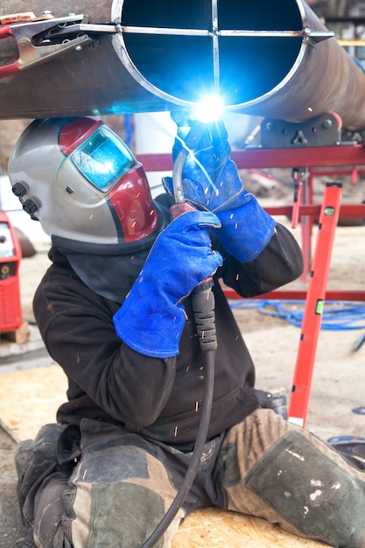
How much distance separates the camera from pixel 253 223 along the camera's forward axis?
1.83 meters

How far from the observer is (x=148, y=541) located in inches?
63.3

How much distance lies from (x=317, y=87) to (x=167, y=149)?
5.09 metres

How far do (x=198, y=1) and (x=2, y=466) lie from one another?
6.04 ft

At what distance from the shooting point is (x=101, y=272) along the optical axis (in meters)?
1.85

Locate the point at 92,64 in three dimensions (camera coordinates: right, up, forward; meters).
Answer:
(-0.20, 0.47, 1.53)

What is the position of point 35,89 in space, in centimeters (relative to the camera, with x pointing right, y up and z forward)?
(-36, 45, 167)

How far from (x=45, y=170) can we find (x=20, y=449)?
37.2 inches

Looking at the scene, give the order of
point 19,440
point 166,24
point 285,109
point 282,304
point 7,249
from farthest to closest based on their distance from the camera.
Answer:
1. point 282,304
2. point 7,249
3. point 19,440
4. point 285,109
5. point 166,24

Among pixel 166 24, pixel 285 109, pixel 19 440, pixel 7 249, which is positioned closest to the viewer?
pixel 166 24

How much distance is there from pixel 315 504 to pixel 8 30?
56.2 inches

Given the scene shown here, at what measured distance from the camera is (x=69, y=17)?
1472 millimetres

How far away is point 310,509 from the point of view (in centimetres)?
183

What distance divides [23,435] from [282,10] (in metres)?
1.91

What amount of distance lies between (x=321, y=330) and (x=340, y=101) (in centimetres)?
223

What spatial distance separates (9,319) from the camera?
12.7ft

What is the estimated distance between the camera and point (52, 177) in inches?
72.4

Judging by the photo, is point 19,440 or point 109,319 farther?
point 19,440

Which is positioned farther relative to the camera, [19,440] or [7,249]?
[7,249]

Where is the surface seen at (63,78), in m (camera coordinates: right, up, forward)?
(-0.28, 0.46, 1.60)

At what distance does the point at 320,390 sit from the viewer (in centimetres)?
331

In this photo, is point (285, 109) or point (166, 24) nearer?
point (166, 24)

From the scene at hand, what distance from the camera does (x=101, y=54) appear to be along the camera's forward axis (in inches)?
59.1
